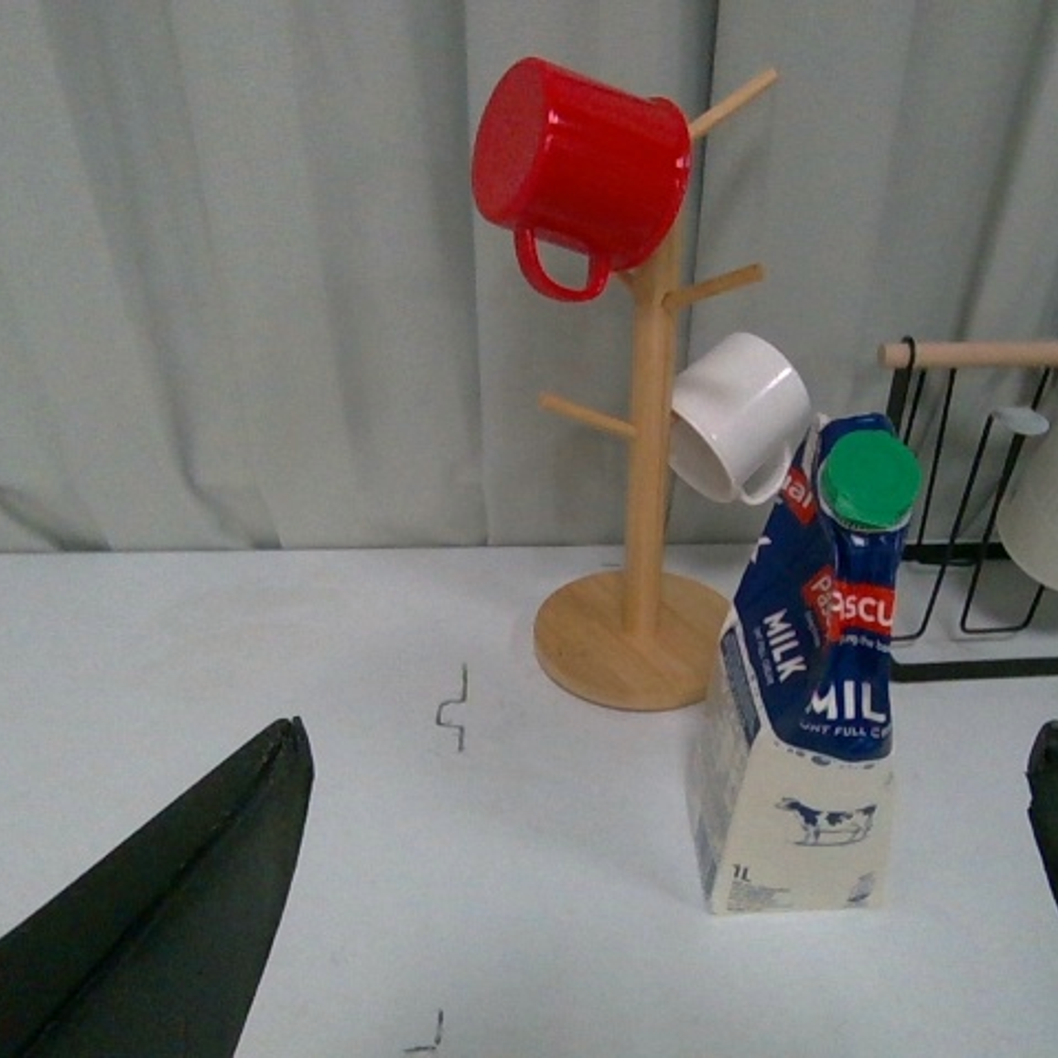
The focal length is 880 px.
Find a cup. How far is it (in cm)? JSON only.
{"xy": [580, 164], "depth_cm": 33.3}
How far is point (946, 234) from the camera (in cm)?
49.5
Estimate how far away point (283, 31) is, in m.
0.415
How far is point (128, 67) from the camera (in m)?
0.433
